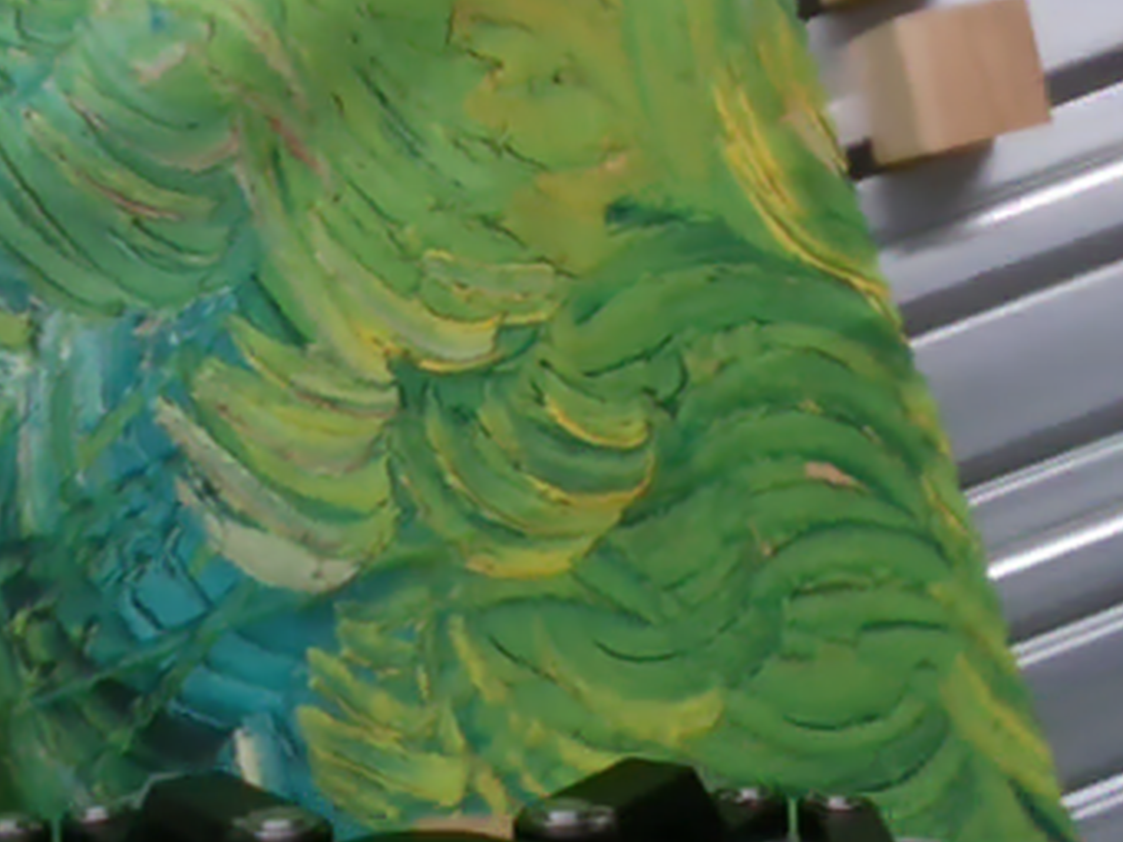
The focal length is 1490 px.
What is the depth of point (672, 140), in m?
0.348
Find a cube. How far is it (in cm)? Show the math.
Location: (949, 64)
Edges: (932, 11), (965, 146)
Apparent span = sqrt((965 - 932)**2 + (146 - 11)**2) = 139 px
Physical span ~ 3.0 cm
Depth = focal length * physical span / apparent span = 1490 * 3.0 / 139 = 32.2 cm
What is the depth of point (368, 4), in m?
0.343
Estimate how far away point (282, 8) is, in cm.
34.2
